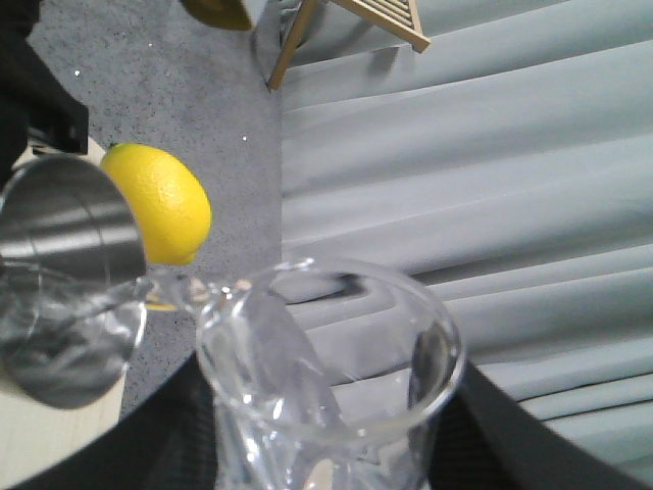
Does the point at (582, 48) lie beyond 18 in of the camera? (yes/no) Yes.
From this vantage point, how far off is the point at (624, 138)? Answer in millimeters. 722 mm.
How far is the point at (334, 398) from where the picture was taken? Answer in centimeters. 10.9 cm.
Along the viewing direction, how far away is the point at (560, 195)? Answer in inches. 25.4 in.
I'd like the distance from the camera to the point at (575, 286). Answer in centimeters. 57.4 cm.
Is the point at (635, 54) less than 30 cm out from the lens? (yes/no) No.
